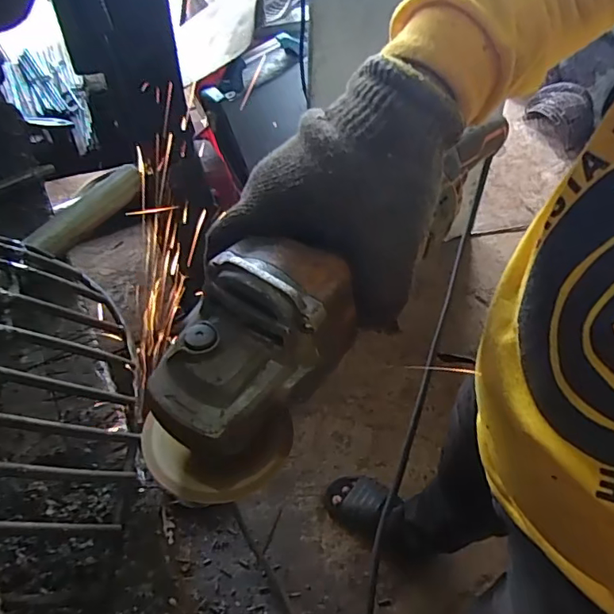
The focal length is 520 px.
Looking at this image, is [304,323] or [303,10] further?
[303,10]

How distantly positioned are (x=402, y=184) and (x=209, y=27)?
1.423 m

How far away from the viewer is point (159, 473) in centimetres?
25.3

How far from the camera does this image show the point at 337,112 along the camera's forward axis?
259mm

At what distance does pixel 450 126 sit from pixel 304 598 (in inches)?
40.20

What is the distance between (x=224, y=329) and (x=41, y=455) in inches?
5.21

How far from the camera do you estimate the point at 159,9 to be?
1.027m

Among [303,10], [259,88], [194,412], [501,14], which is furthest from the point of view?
[303,10]

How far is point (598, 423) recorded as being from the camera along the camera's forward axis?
0.232 metres

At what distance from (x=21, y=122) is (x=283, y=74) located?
0.629m

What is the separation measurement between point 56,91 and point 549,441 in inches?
54.96

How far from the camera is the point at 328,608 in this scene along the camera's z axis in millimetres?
1017

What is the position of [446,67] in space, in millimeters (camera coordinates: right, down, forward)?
(67, -116, 249)

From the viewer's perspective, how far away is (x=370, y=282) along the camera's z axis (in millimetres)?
256

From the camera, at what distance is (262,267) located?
23.3 centimetres

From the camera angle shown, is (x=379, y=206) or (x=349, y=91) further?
(x=349, y=91)

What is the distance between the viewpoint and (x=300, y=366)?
236mm

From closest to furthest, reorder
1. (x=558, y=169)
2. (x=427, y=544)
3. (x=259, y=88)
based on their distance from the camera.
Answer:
1. (x=427, y=544)
2. (x=259, y=88)
3. (x=558, y=169)

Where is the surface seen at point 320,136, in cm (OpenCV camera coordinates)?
(0.7, -8.3, 25.0)

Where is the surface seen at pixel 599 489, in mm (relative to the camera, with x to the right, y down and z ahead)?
(131, 82, 232)

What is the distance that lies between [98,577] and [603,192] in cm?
30.0

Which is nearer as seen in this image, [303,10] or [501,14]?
[501,14]

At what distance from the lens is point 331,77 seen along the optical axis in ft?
3.802
